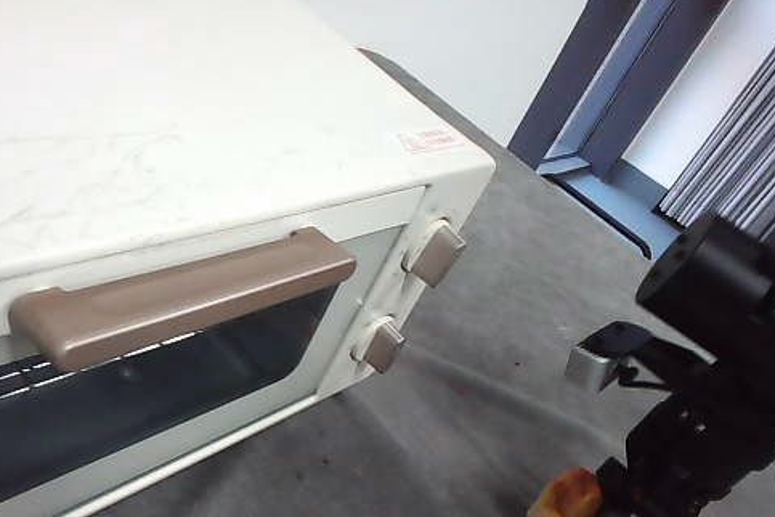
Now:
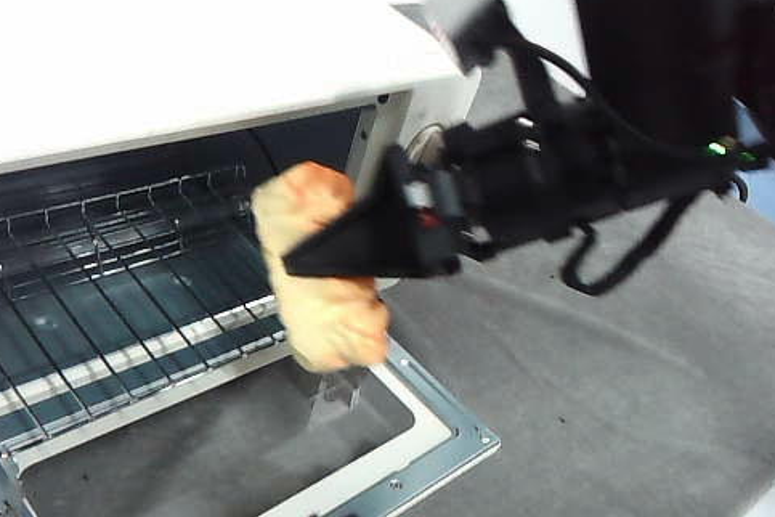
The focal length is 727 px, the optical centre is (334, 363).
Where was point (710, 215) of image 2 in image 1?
hidden
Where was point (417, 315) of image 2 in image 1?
[387, 411]
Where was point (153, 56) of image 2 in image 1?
[136, 139]
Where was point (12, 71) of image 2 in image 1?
out of view
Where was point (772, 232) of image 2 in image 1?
hidden
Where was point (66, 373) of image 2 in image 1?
out of view
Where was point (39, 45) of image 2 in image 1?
out of view
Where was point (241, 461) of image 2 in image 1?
out of view
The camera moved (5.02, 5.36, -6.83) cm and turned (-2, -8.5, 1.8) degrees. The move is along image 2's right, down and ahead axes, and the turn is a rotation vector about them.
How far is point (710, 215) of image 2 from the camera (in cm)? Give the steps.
In image 1: hidden, so can't triangulate
Depth by eye ≈ 84.2 cm
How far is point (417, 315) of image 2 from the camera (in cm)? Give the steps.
In image 1: (387, 411)
Lens distortion: small
With the camera's turn undone = (387, 411) rotated by (2, 8.5, -1.8) degrees = (498, 383)
Disparity in x = 498 - 417 = 81 px
Pixels from centre = 498 - 334 = 164 px
Depth = (focal length · move right - pixels from centre · move ahead) / disparity = (727 · 5.02 - 164 · (-6.83)) / 81 = (3649.54 - (-1120.12)) / 81 = 4769.66 / 81 = 58.9 cm
